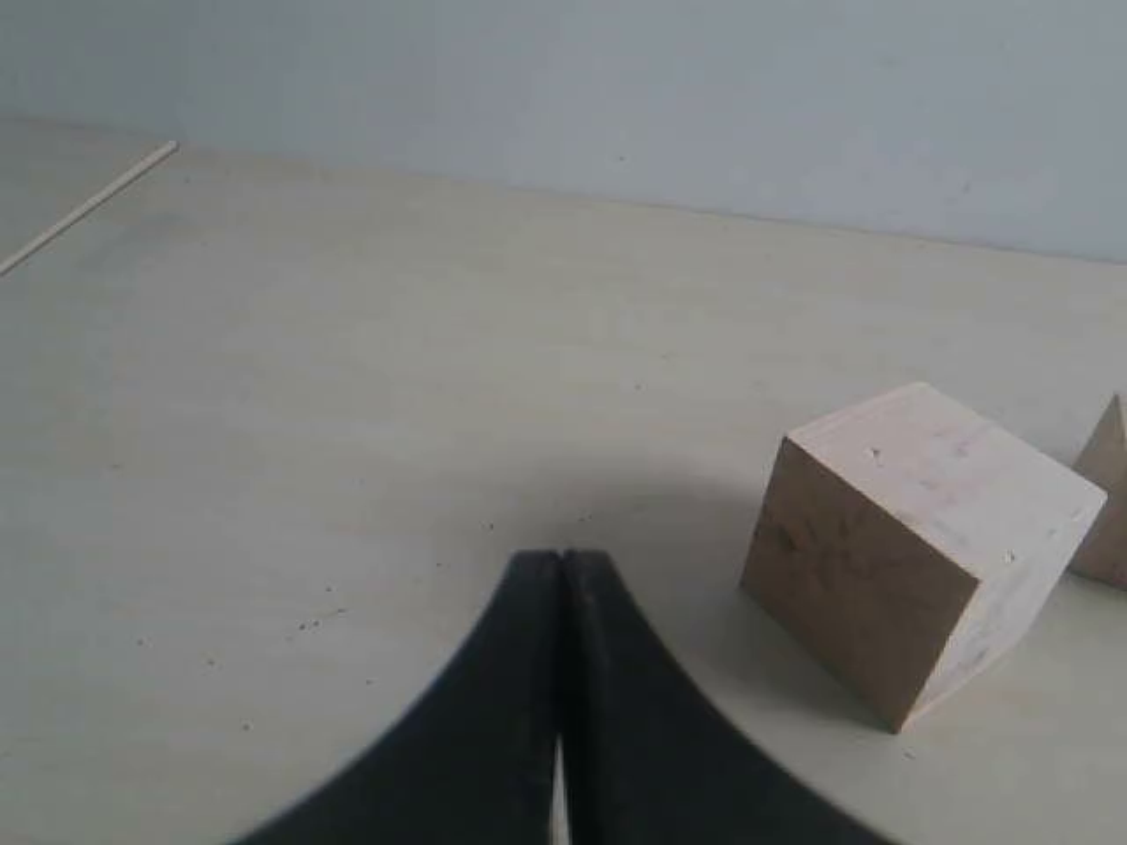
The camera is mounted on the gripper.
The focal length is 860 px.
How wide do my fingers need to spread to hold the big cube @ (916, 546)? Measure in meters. Something like 0.111m.
